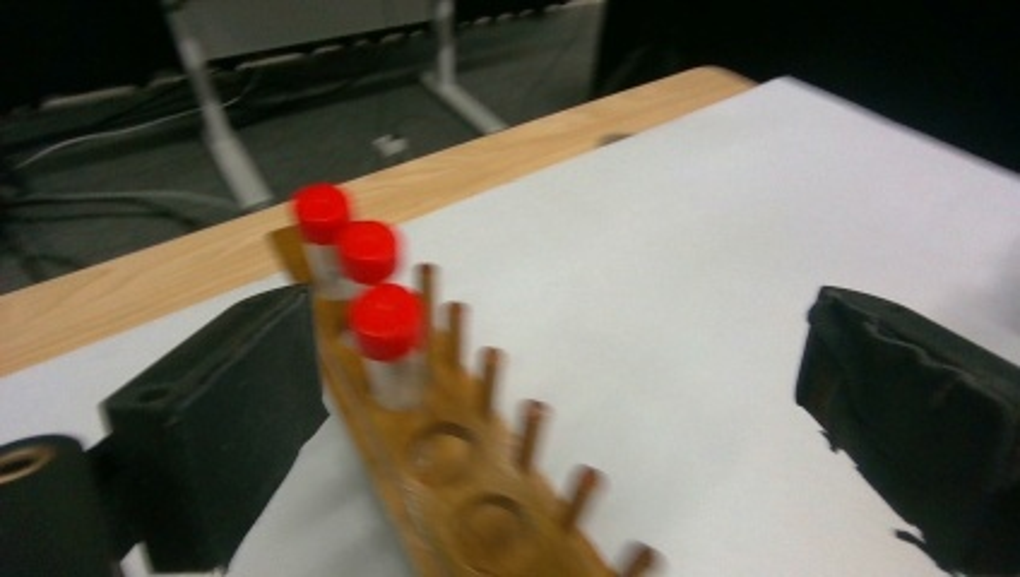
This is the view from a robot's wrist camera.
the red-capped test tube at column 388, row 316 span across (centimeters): 1.7
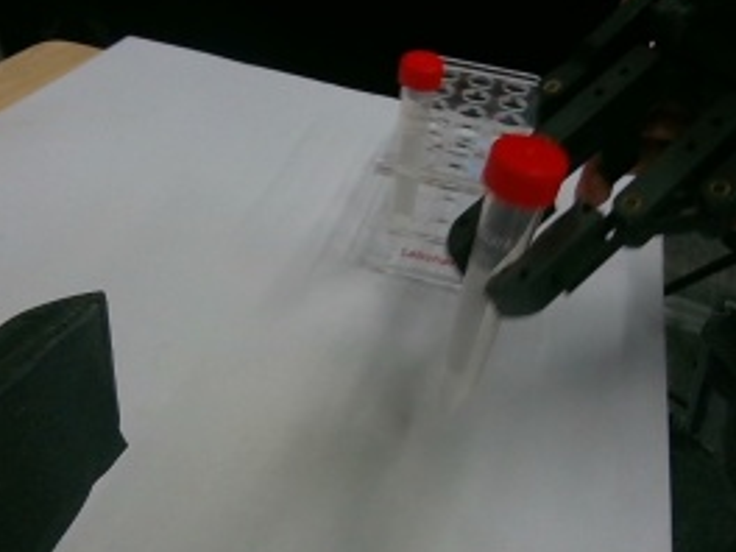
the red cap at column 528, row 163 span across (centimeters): 2.0
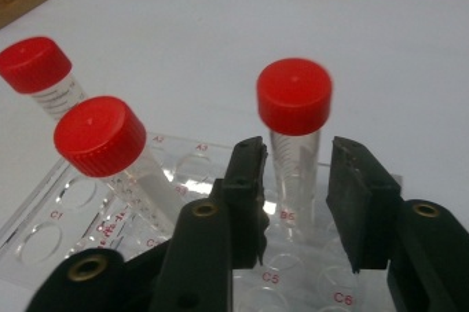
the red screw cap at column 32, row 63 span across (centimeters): 2.0
